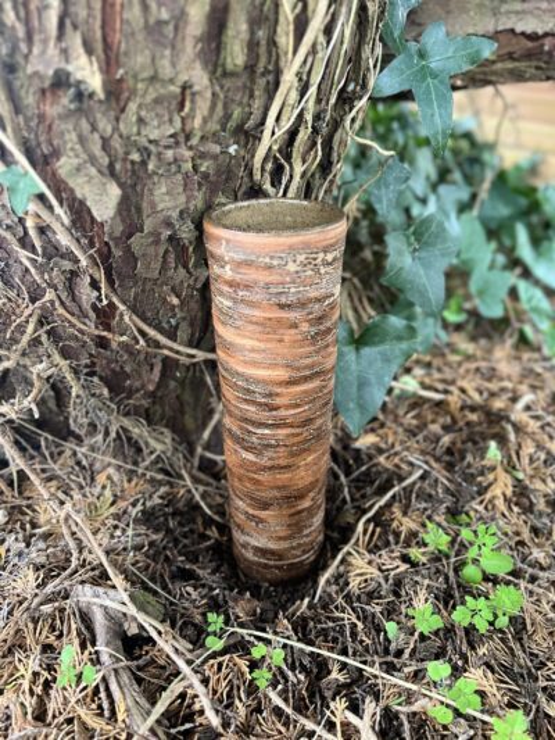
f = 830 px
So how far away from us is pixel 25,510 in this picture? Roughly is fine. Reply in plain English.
Roughly 47 cm from the viewpoint.

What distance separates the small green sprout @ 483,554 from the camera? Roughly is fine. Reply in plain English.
The depth is 46 cm.

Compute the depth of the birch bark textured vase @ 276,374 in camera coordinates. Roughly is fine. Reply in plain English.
Estimated at 39 cm.

